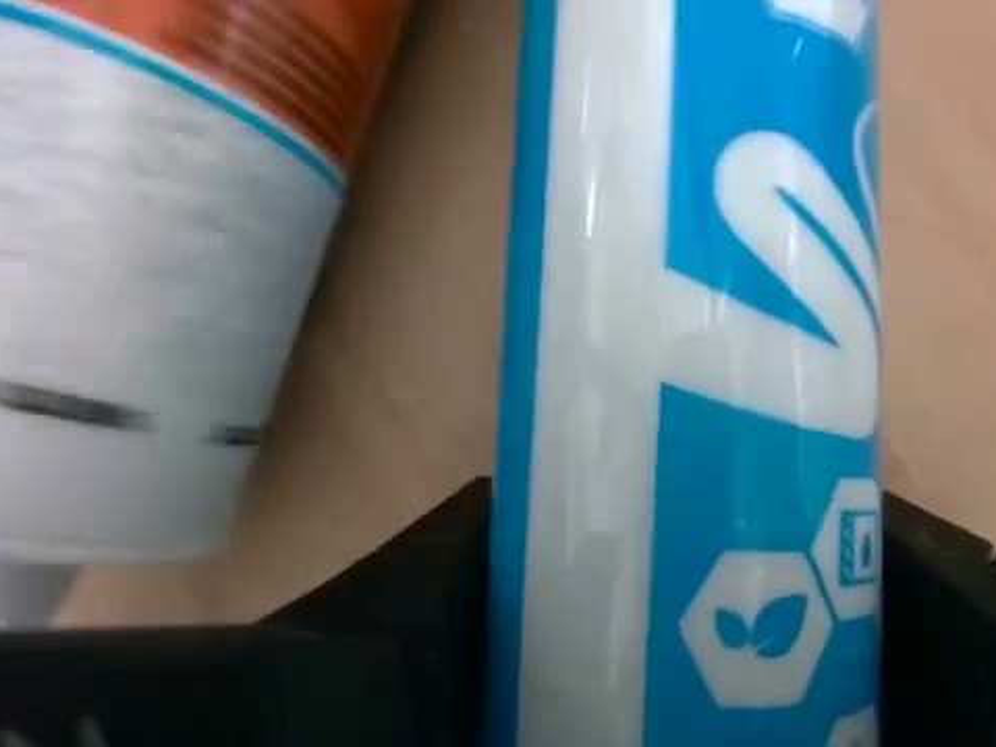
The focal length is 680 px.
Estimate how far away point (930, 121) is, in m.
0.11
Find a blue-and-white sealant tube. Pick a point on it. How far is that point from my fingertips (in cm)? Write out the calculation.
Where the fingertips would meet: at (661, 492), depth ≈ 10.9 cm
Blue-and-white sealant tube: at (696, 355), depth ≈ 6.3 cm
Forward = object depth − fingertip depth = 6.3 − 10.9 = -4.6 cm
Right of the fingertips ≈ -0.1 cm
Down from the fingertips ≈ -2.1 cm
Distance = √(forward² + right² + down²) = √((-4.6)² + (-0.1)² + (-2.1)²) = 5.1 cm
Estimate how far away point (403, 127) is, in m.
0.11
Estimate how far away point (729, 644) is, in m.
0.06
